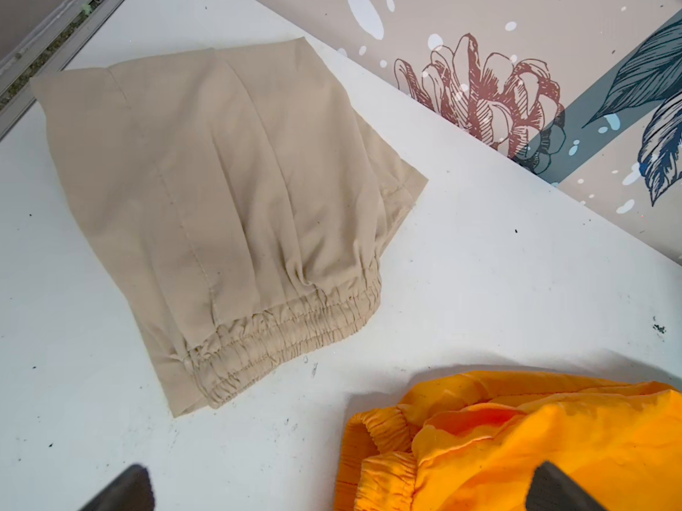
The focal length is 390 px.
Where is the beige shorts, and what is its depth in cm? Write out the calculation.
Location: (239, 194)
Endpoints: (177, 54), (324, 345)
Apparent size = √((324 − 177)² + (345 − 54)²) = 326 px
Real size ≈ 24.8 cm
Distance = focal length × real size ÷ apparent size = 390 × 24.8 ÷ 326 = 29.7 cm
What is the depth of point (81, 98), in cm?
27.5
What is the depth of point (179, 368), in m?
0.283
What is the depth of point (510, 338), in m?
0.434
